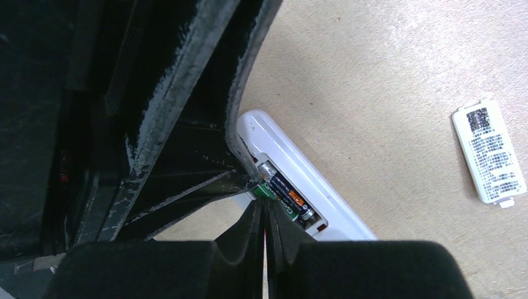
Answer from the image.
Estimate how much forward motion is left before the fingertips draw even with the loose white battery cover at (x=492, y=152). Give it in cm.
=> ~2.0 centimetres
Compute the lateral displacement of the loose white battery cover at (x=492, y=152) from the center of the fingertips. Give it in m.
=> right by 0.128 metres
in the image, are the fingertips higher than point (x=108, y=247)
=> yes
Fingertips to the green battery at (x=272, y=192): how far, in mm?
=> ~7 millimetres
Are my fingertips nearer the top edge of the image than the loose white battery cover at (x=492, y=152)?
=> no
